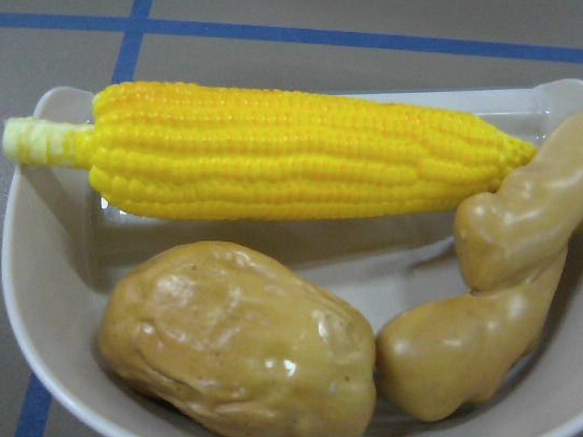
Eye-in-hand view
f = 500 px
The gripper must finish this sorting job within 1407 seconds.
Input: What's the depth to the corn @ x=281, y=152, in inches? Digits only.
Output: 6.4
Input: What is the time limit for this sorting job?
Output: 1407 seconds
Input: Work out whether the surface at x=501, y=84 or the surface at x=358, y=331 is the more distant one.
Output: surface at x=501, y=84
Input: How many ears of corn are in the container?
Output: One
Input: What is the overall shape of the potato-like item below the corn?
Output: A lumpy oval
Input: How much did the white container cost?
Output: I can't tell from the photo what the container cost.
